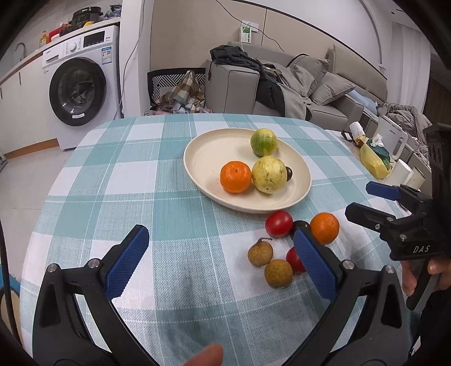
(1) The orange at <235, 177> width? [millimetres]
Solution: Looks like 40 millimetres.
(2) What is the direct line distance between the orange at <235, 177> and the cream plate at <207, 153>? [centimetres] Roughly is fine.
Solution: Roughly 10 centimetres in a straight line.
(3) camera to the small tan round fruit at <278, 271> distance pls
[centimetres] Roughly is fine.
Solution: Depth: 13 centimetres.
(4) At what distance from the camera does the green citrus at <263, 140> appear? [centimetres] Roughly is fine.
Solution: Approximately 28 centimetres.
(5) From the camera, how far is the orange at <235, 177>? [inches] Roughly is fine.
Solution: Its depth is about 8 inches.
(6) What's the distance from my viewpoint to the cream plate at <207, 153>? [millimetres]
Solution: Its depth is about 291 millimetres.
